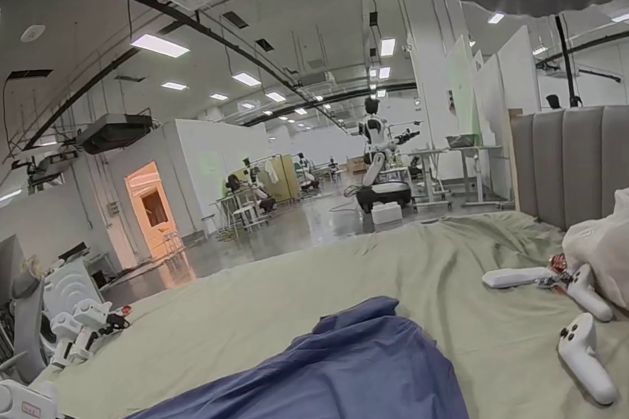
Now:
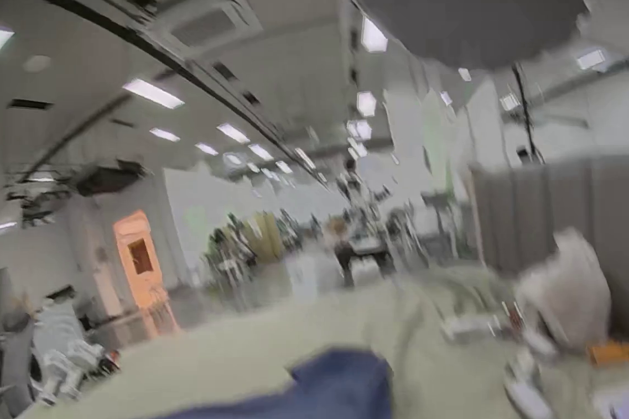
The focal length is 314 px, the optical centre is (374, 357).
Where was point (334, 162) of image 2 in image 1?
[354, 105]
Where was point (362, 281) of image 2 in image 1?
[383, 223]
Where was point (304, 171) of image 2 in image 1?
[321, 115]
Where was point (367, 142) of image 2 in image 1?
[388, 85]
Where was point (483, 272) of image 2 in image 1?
[520, 219]
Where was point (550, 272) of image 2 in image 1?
[608, 227]
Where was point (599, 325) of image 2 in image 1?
out of view
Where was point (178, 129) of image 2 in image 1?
[188, 79]
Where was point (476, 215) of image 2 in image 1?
[512, 160]
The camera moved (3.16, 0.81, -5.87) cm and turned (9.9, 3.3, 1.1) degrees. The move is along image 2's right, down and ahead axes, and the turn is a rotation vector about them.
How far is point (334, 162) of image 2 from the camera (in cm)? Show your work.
Same point in image 1: (354, 105)
Lens distortion: too large to triangulate
Depth ≈ 655.1 cm
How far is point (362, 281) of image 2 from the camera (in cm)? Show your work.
Same point in image 1: (383, 223)
Lens distortion: too large to triangulate
Depth ≈ 358.4 cm
